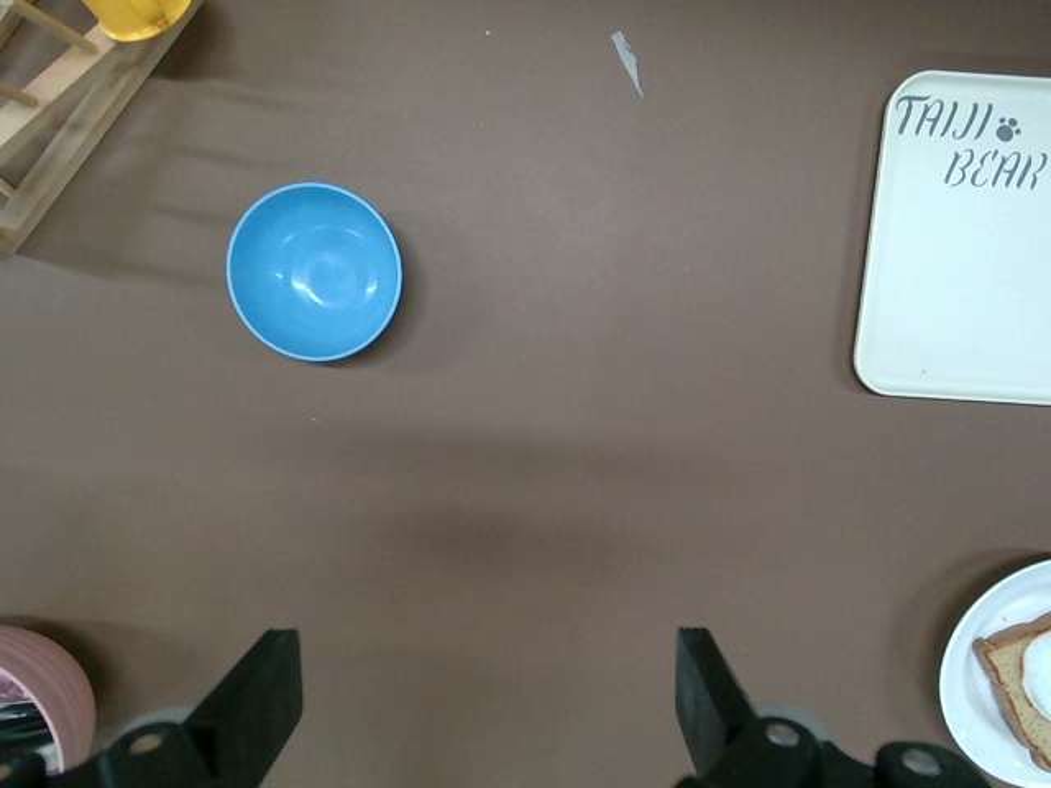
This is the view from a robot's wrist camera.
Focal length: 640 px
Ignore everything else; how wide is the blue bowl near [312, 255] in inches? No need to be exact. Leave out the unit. 5
